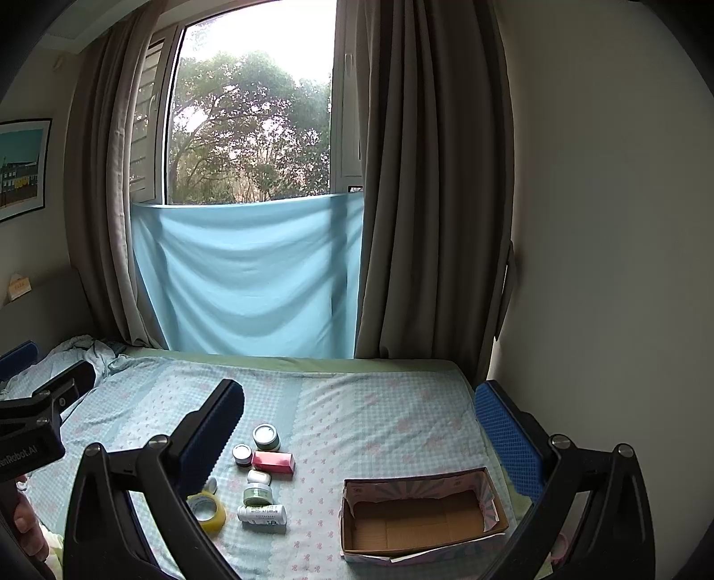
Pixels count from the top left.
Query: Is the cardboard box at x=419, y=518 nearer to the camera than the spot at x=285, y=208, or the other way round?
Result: cardboard box at x=419, y=518
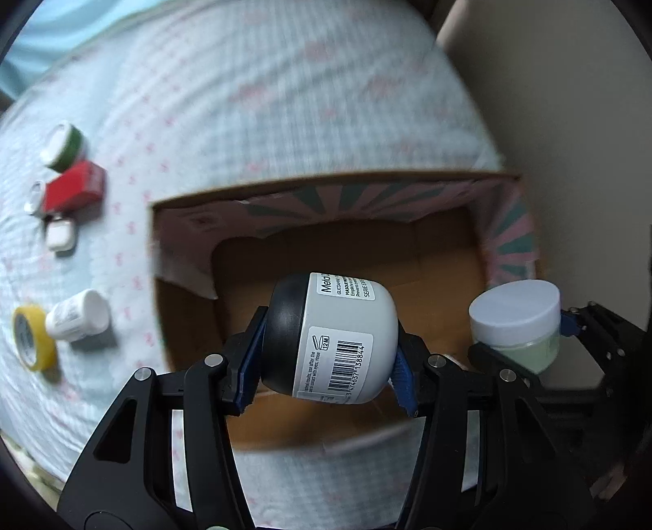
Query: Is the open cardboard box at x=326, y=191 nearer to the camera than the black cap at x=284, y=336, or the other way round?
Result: black cap
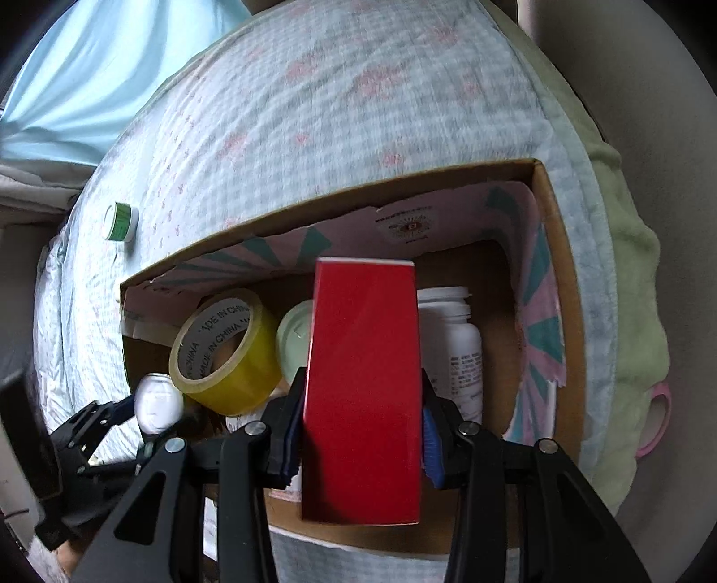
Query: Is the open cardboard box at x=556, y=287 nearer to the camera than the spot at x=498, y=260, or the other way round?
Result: open cardboard box at x=556, y=287
